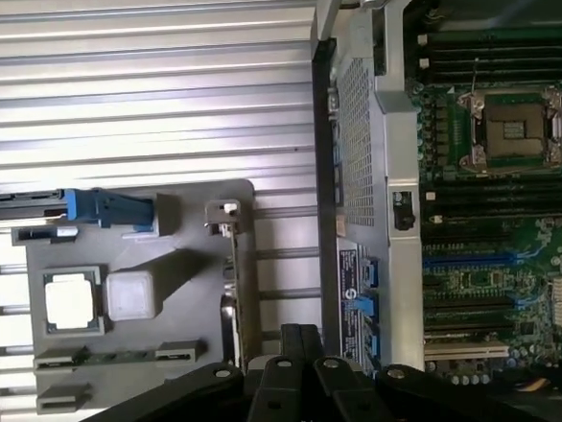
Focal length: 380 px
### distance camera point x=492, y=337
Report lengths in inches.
13.5

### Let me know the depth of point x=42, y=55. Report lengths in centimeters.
36.1

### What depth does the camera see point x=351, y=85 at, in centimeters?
26.5

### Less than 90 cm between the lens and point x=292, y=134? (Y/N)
Y

